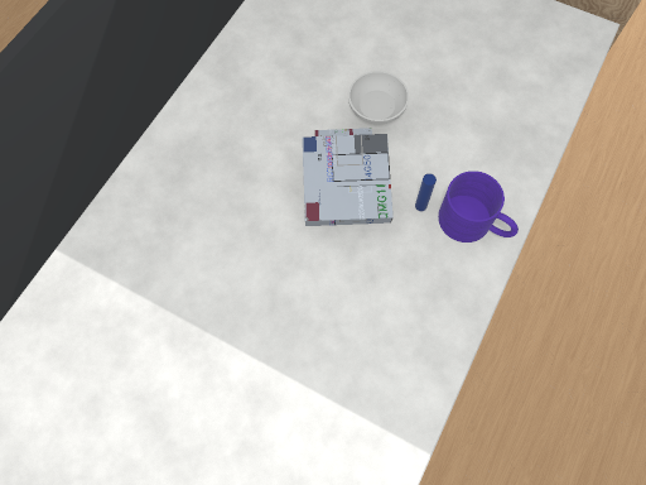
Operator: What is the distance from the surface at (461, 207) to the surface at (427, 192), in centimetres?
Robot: About 9 centimeters.
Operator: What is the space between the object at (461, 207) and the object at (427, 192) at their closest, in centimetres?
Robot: About 2 centimeters.
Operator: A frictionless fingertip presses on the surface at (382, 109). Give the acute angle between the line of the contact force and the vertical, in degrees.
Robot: About 0°.
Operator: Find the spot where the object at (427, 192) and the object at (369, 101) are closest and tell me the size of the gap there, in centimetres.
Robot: About 14 centimeters.
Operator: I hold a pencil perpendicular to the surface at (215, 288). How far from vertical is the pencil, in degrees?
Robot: About 0°.
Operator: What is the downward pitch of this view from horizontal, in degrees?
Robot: About 67°.
